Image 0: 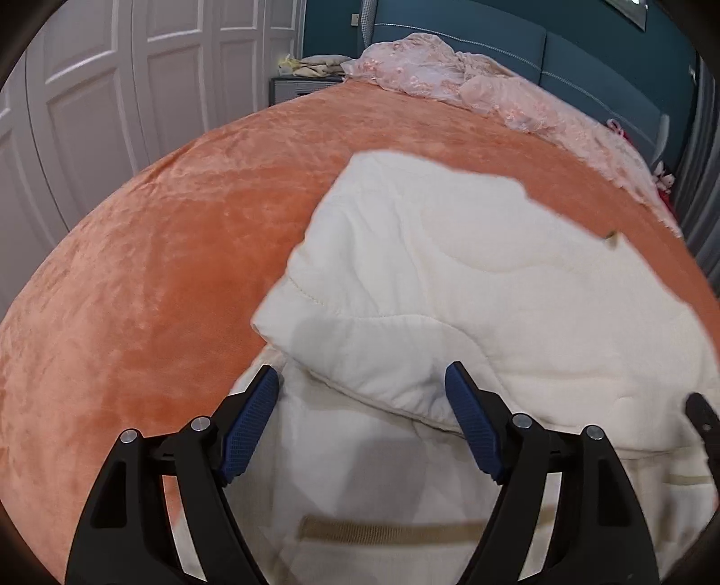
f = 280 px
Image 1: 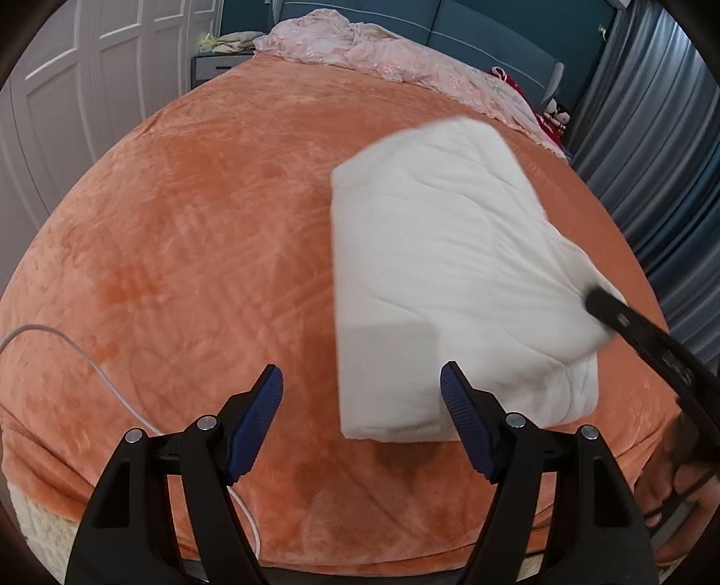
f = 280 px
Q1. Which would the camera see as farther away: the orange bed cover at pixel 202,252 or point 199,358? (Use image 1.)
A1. The orange bed cover at pixel 202,252

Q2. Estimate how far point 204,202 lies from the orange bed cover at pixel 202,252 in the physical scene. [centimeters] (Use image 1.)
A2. 9.0 centimetres

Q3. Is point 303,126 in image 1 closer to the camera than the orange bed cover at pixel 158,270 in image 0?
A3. No

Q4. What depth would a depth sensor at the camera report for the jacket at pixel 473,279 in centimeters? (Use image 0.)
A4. 15.2 centimetres

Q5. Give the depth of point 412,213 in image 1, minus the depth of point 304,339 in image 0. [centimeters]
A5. 9.2 centimetres

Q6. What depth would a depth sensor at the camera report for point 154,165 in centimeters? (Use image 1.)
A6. 33.0 centimetres

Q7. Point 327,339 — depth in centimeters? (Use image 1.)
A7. 25.5 centimetres

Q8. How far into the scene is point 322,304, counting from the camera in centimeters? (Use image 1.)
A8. 27.4 centimetres

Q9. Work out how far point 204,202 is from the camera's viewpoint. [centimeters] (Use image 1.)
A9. 31.2 centimetres

